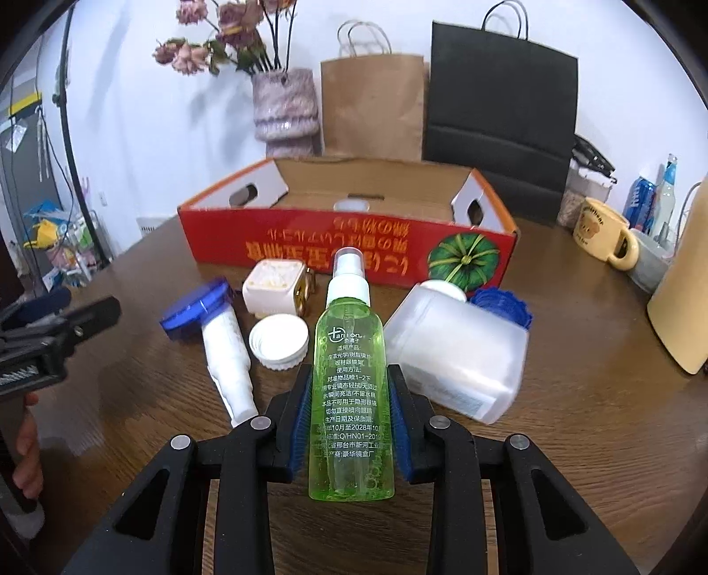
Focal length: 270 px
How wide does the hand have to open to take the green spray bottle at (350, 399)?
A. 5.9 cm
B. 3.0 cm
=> B.
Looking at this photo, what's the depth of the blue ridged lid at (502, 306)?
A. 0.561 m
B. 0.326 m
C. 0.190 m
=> C.
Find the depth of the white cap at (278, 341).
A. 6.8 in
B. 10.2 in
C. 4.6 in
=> A.
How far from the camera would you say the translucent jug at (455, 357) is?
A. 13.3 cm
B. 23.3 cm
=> A.
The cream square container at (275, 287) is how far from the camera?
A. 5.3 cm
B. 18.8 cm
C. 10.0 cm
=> B.
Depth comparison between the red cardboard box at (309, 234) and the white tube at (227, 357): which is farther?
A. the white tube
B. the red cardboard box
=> B.
